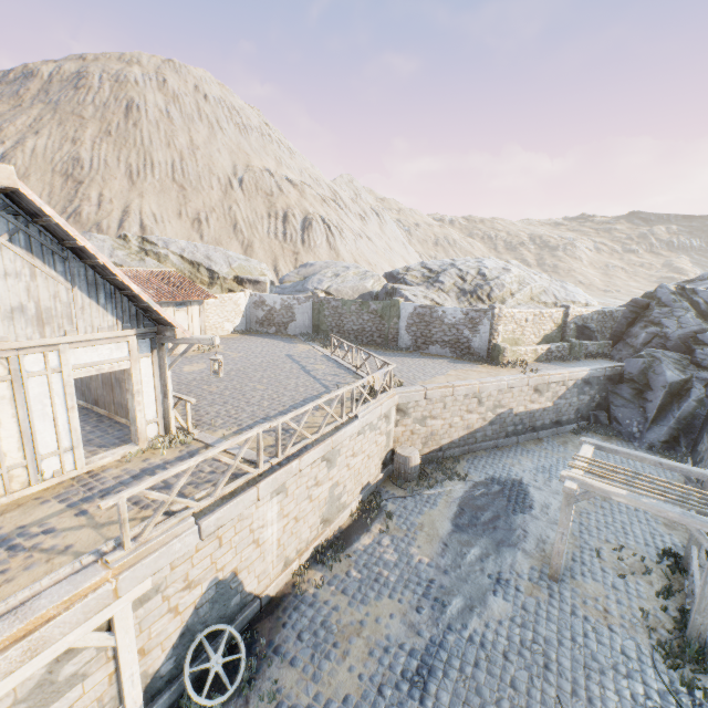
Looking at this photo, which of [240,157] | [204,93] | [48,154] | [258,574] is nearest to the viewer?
[258,574]

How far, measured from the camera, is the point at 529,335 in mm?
21359

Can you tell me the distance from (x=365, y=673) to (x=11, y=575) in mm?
6491

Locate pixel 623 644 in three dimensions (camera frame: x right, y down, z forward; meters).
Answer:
(6.03, 6.50, 7.93)

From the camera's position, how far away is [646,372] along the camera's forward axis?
18781mm

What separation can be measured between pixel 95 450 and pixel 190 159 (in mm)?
63614

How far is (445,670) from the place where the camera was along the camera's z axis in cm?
726

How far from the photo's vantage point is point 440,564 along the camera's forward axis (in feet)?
32.7

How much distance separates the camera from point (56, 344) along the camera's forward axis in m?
7.25

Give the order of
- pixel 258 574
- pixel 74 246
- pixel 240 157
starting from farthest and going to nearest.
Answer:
pixel 240 157
pixel 258 574
pixel 74 246

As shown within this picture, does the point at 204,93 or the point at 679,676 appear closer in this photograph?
the point at 679,676

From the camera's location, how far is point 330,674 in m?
7.13

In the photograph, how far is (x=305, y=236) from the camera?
53.4 metres

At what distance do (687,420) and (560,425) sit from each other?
17.5ft

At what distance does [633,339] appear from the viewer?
21.4 m

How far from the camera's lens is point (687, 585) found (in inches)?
360

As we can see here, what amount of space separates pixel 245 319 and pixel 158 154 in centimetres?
4618

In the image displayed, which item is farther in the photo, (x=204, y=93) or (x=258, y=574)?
(x=204, y=93)

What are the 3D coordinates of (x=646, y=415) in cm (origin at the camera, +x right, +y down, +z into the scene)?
(1496, 314, 1809)

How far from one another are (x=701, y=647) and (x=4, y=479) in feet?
48.8

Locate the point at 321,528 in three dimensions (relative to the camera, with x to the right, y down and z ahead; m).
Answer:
(-0.97, 5.19, 10.54)

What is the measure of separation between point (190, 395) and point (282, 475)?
261 inches

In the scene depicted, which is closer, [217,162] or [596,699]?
[596,699]
